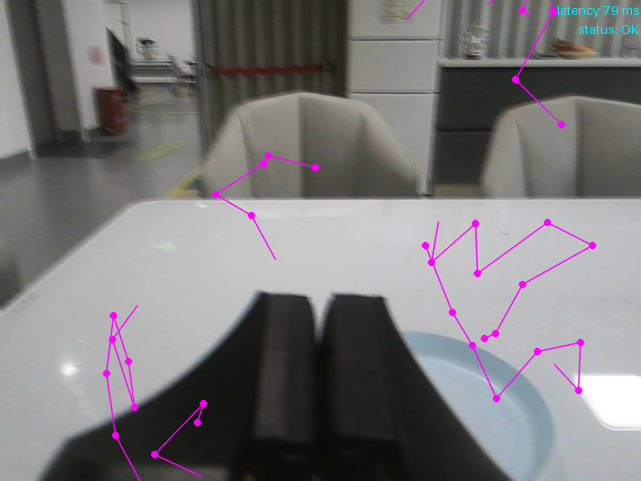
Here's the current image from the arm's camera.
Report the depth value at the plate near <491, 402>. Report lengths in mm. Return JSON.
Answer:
{"result_mm": 389}
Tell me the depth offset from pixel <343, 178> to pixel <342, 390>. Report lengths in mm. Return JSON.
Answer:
{"result_mm": -1068}
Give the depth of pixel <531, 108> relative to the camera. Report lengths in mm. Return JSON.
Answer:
{"result_mm": 1081}
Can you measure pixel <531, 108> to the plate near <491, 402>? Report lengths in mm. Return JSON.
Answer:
{"result_mm": 856}
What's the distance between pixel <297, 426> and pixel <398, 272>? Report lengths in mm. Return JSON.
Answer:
{"result_mm": 549}
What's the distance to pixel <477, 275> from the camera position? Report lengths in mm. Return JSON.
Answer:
{"result_mm": 604}
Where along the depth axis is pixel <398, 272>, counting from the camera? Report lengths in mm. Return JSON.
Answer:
{"result_mm": 612}
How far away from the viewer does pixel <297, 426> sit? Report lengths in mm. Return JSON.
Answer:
{"result_mm": 72}
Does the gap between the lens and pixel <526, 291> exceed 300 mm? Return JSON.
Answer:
{"result": true}
